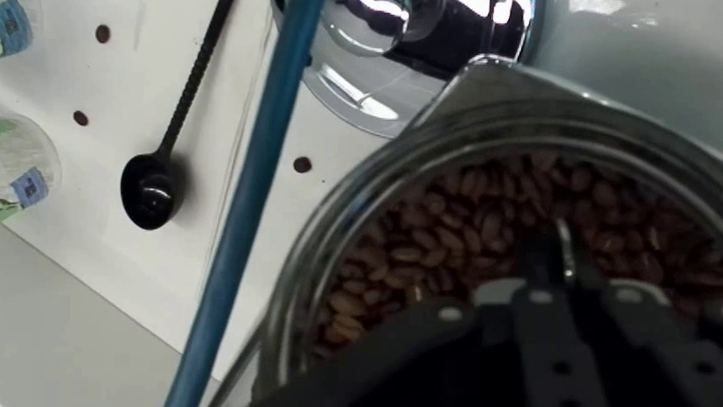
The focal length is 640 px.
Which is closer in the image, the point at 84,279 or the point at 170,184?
the point at 170,184

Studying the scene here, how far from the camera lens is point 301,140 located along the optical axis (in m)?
0.345

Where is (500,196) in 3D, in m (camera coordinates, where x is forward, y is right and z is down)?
(0.188, 0.042, -0.002)

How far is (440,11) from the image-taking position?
271 millimetres

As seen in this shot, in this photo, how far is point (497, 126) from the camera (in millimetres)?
184

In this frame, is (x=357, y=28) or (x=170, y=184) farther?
(x=170, y=184)

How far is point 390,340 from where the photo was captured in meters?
0.113

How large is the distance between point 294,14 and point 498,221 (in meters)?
0.082

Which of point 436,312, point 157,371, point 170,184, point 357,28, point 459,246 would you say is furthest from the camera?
point 157,371

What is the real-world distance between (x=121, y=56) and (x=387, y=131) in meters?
0.183

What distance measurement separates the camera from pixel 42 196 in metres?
0.462

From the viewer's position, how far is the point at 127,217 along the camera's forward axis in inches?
17.55

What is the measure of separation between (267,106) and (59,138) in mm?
330

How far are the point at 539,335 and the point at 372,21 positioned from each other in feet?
0.634

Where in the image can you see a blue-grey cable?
(248, 188)

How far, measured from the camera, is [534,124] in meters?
0.180

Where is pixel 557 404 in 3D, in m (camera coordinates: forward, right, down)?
(0.087, 0.027, 0.028)

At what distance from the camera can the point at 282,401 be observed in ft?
0.324
